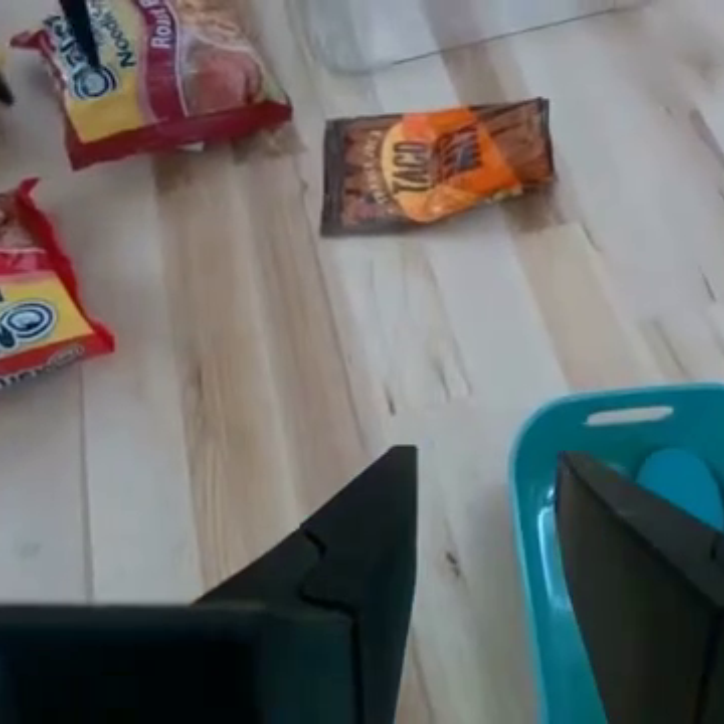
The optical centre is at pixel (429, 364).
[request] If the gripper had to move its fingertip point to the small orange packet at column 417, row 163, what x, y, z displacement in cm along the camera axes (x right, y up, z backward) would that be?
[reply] (-1.7, 12.6, -24.2)
